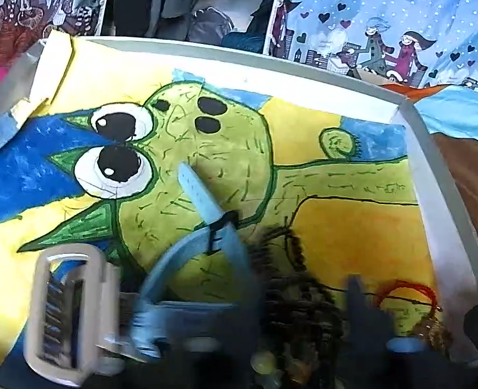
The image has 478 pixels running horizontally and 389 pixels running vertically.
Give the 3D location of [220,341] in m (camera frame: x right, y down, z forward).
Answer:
(-0.006, 0.040, 0.081)

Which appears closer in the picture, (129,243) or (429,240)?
(129,243)

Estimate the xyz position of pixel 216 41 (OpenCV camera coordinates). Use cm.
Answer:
(-9.5, -52.0, 100.0)

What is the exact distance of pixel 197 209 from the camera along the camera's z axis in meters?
0.188

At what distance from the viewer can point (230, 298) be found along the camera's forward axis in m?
0.161

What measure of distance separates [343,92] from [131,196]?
0.201 m

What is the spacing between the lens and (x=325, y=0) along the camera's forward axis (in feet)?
2.047

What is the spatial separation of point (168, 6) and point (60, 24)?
0.304 metres

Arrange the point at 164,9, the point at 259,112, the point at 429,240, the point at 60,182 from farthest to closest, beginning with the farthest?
1. the point at 164,9
2. the point at 259,112
3. the point at 429,240
4. the point at 60,182

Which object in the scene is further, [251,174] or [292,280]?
[251,174]

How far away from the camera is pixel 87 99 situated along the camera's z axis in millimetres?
226

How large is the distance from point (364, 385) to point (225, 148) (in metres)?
0.180

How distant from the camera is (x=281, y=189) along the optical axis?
0.213m

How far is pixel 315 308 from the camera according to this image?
0.142 metres

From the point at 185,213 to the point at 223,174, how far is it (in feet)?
0.129

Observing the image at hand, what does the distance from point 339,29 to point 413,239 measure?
2.168 feet

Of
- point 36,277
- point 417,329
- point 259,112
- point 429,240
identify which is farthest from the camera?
point 259,112

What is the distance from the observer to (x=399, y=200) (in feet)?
0.754

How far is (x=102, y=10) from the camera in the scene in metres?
0.700

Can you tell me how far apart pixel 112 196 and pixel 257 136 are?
4.51 inches

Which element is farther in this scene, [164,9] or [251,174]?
[164,9]

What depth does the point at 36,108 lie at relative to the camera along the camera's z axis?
0.677 ft

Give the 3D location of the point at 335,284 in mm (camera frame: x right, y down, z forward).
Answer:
(56, 53, 177)
